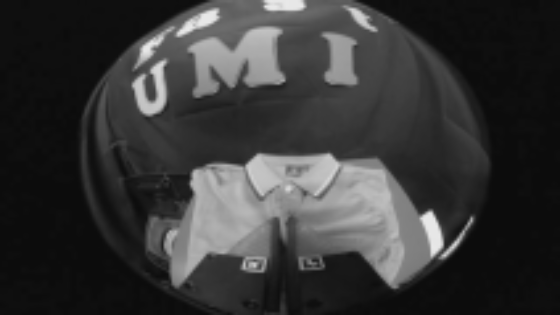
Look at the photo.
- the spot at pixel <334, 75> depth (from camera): 463 millimetres.
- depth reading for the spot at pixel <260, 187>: 192 millimetres.
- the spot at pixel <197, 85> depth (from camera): 432 millimetres.
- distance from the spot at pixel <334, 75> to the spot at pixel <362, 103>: 209 millimetres.
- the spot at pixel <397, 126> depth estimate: 627 millimetres.
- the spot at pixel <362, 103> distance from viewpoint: 551 millimetres.
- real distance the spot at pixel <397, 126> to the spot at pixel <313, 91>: 594 millimetres.
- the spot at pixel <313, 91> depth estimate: 516 millimetres.
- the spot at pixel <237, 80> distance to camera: 455 millimetres.
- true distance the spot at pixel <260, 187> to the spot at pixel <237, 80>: 508 millimetres.
